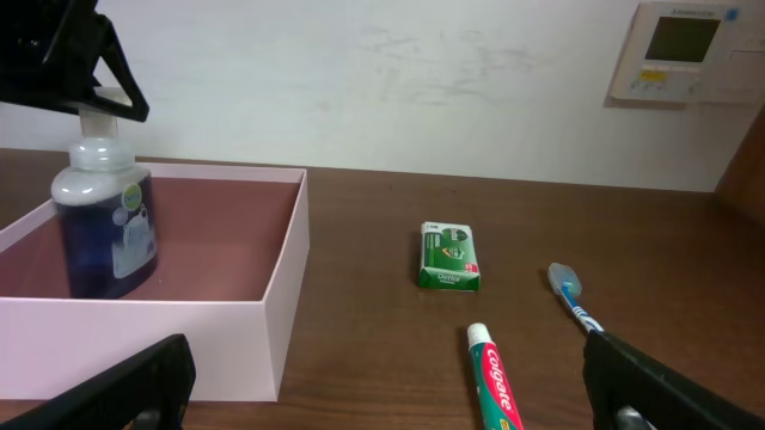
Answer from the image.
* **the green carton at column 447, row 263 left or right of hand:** right
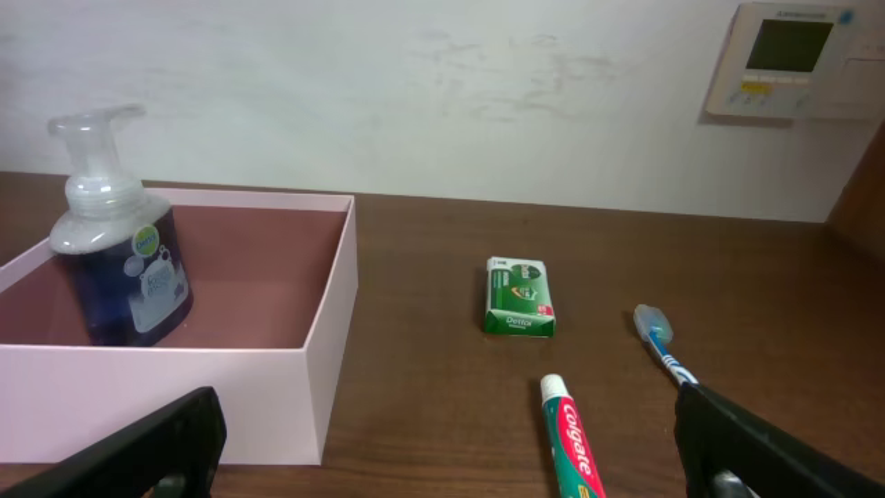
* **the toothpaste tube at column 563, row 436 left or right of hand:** right
